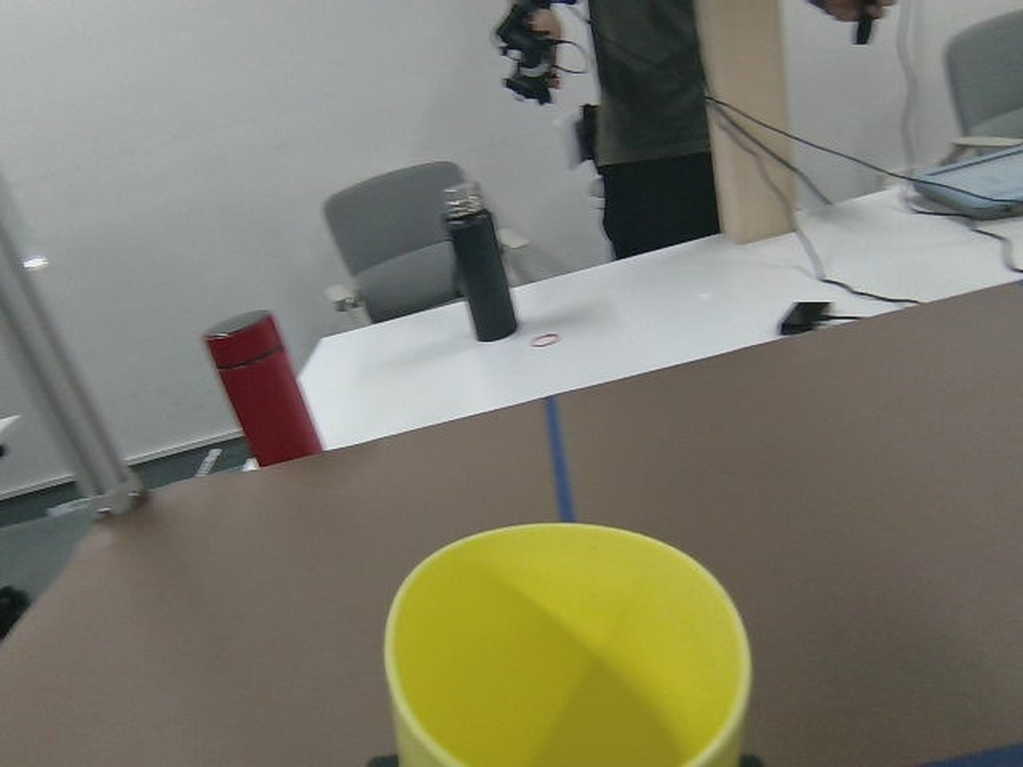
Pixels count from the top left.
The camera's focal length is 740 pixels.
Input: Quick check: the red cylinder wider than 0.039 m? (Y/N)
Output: Y
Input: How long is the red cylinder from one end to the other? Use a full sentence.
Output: The estimated length of the red cylinder is 0.134 m.
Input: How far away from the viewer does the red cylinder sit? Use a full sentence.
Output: Seen from the camera, the red cylinder lies at a depth of 0.634 m.
